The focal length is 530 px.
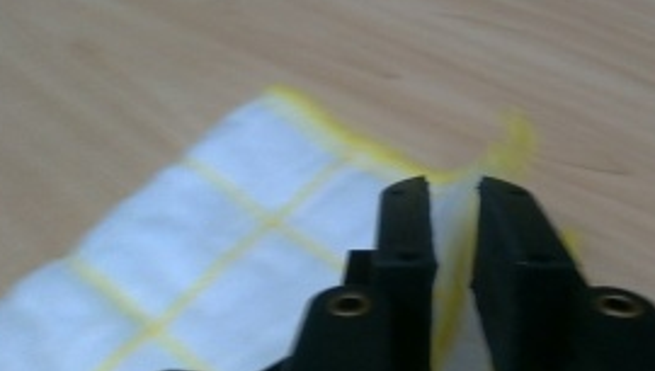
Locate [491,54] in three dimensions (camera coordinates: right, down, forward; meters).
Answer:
(0.071, -0.057, 0.222)

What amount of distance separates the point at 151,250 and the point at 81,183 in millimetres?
55

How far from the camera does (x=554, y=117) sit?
0.196 metres

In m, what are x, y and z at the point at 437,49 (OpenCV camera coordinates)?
(0.049, -0.060, 0.228)

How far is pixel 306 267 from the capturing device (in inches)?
6.53

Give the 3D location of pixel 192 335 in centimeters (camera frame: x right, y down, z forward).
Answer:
(-3.8, 4.4, 15.8)

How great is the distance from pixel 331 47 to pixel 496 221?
6.63 inches

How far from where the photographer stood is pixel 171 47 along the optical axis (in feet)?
0.835

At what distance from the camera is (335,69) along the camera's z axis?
0.230 m

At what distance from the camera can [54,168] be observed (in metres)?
0.216

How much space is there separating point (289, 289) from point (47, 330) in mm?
70

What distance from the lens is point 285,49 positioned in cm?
24.2

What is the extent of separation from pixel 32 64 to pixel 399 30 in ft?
0.548

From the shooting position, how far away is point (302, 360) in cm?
6.3

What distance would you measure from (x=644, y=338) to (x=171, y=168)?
16.5 cm

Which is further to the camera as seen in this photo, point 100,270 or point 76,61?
point 76,61

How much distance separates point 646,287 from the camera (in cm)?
14.9

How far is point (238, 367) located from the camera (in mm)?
148

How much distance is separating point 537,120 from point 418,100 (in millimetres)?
47

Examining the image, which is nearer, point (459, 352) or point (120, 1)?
point (459, 352)

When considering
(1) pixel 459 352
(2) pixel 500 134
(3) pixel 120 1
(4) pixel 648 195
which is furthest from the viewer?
(3) pixel 120 1

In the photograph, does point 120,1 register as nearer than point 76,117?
No

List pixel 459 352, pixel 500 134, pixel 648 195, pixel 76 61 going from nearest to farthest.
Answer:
1. pixel 459 352
2. pixel 648 195
3. pixel 500 134
4. pixel 76 61
